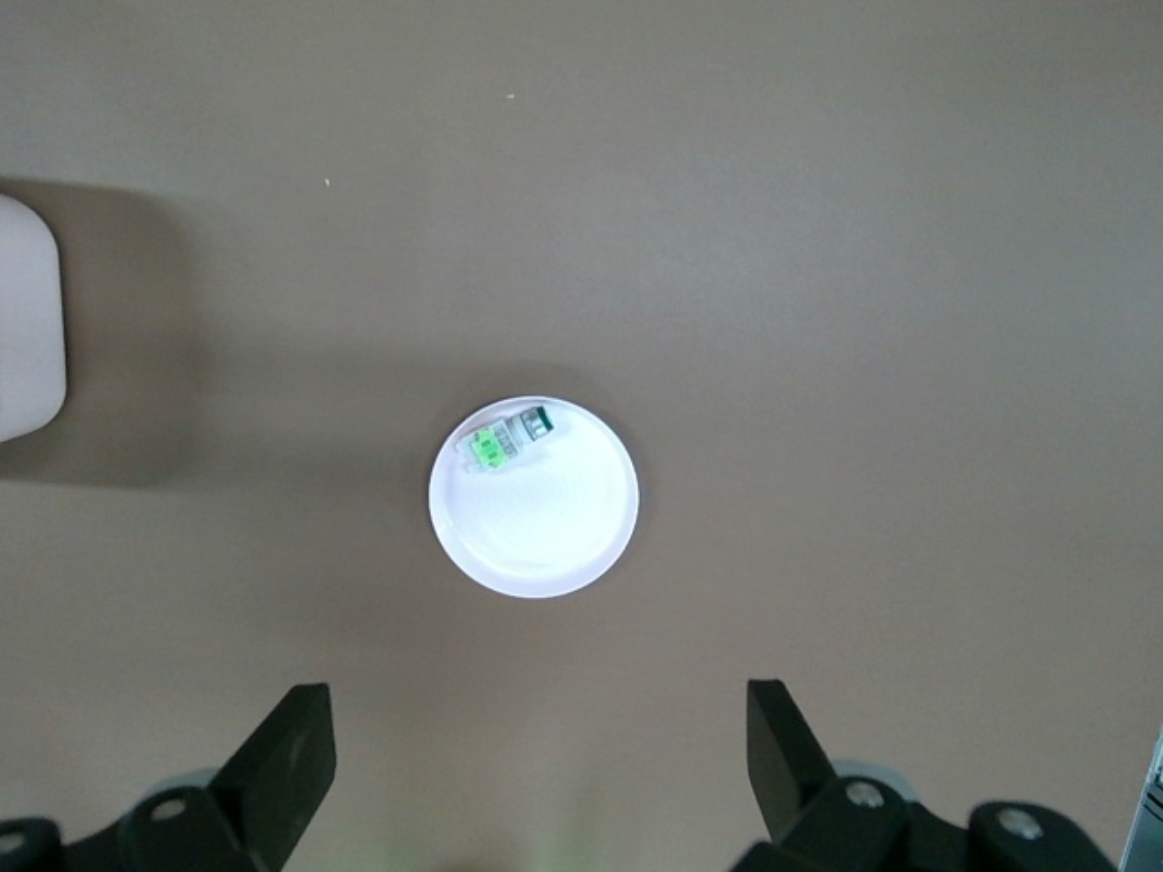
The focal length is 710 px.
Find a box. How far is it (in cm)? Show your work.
Location: (20, 317)
Edges: (33, 211), (33, 431)
Size in the image = 431 - 211 = 220 px
Real size: about 17.7 cm
Depth = focal length * real size / size in the image = 710 * 17.7 / 220 = 57.1 cm
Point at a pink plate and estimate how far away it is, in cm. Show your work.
Location: (566, 527)
Edges: (460, 424), (605, 569)
Size in the image = sqrt((605 - 460)^2 + (569 - 424)^2) = 205 px
Real size: about 18.4 cm
Depth = focal length * real size / size in the image = 710 * 18.4 / 205 = 63.7 cm
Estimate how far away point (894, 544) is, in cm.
65.5
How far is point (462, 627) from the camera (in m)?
0.66
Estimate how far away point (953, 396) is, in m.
0.63
